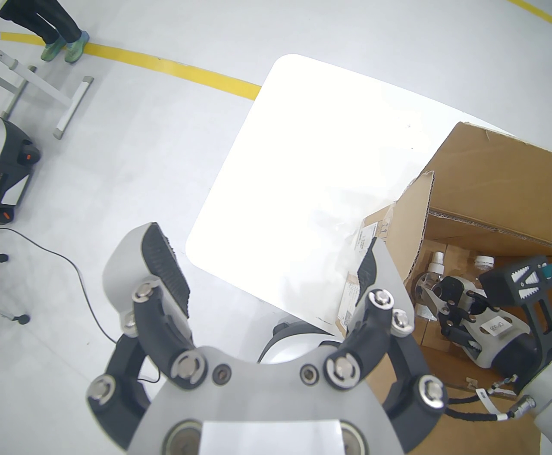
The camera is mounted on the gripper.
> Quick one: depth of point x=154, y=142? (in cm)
119.5 cm
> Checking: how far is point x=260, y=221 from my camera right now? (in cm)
47.6 cm
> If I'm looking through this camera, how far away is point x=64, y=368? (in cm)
109.7 cm
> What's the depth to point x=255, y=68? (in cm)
118.5 cm
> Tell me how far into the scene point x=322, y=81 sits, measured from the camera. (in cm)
49.7 cm
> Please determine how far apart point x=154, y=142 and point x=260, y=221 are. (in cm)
109.1 cm
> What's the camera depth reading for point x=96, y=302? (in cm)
111.6 cm
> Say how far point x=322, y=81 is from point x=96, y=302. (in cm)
149.0 cm
